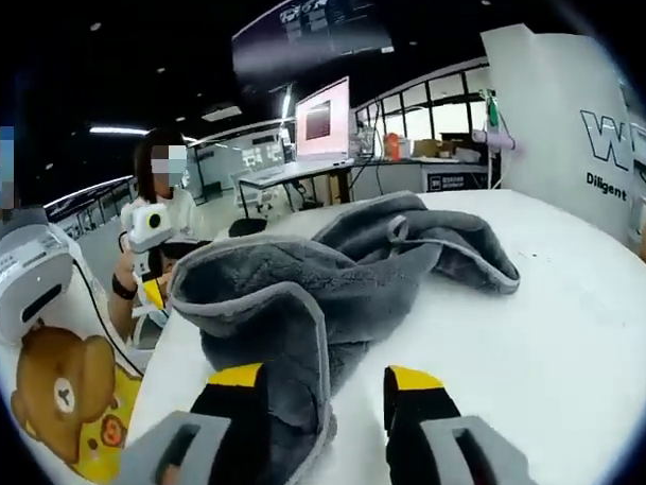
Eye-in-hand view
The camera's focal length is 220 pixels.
<question>Compare the depth of the point at <339, 165> and the towel @ <335, 274>; which is closer to the camera?</question>
<answer>the towel @ <335, 274></answer>
<question>Compare the depth of the point at <379, 331> and the point at <279, 328>; which is closer to the camera?</question>
<answer>the point at <279, 328></answer>
<question>Compare the depth of the point at <362, 276> and the point at <454, 130>; which is closer to the camera?</question>
<answer>the point at <362, 276></answer>
<question>I want to know how far the point at <159, 167> is from the towel @ <335, 274>.</question>
<answer>0.851 meters</answer>
<question>How far does the point at <159, 167> lie from the point of view of this shot?</question>
<answer>0.642 meters</answer>
